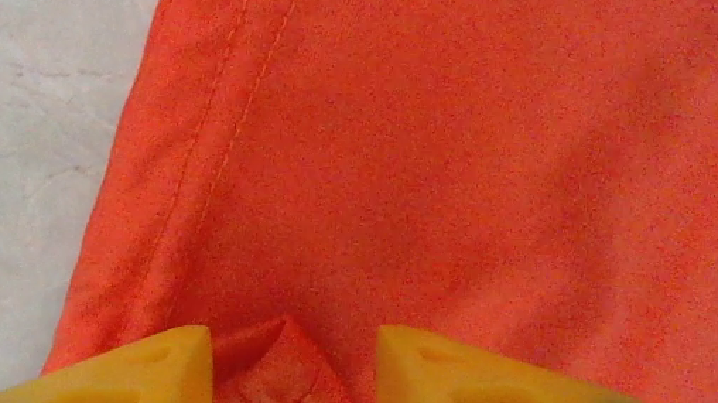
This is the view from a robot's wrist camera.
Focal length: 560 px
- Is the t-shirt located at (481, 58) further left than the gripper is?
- No
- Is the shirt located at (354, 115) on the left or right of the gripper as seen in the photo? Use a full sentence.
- The side of the gripper that the shirt located at (354, 115) is on is the right.
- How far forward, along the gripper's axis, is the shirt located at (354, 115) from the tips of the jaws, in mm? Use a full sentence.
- Along the tool axis, the shirt located at (354, 115) sits beyond the tool tip by 22 mm.
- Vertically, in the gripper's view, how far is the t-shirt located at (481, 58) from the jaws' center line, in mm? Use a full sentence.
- In the eye-in-hand camera, the up/down gap between the gripper's aim and the t-shirt located at (481, 58) is 45 mm up.
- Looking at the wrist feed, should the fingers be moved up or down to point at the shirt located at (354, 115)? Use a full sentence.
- In my own camera frame, to point at the shirt located at (354, 115) I have to go up.
